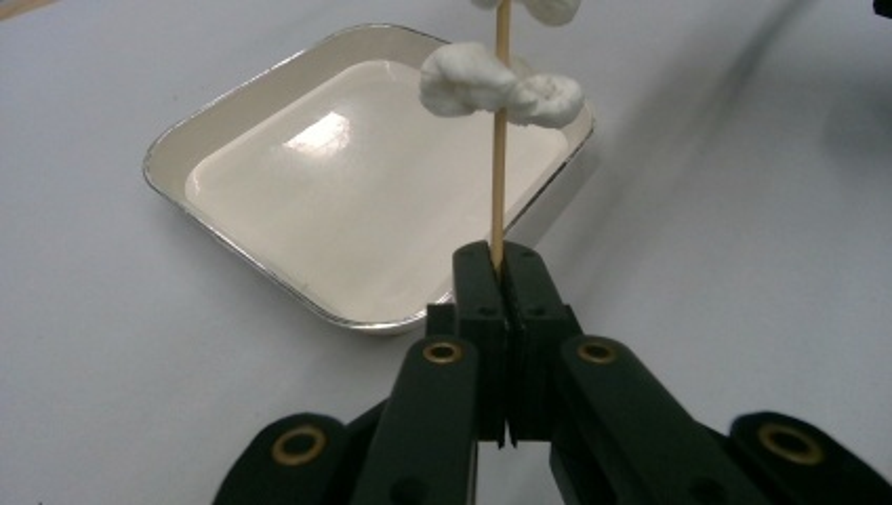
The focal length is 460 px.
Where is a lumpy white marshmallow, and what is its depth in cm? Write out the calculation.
Position in the image: (470, 83)
Edge pixels: (420, 75), (581, 93)
Span in pixels = √((581 − 420)² + (93 − 75)²) = 162 px
Physical span ≈ 3.7 cm
Depth = focal length × physical span ÷ span in pixels = 460 × 3.7 ÷ 162 = 10.5 cm
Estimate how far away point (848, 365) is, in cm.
14.4
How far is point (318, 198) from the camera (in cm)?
19.2
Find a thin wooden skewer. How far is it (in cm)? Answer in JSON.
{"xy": [499, 249], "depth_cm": 10.6}
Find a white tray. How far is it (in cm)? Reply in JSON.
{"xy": [333, 179], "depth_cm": 19.9}
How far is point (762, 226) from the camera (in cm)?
18.0
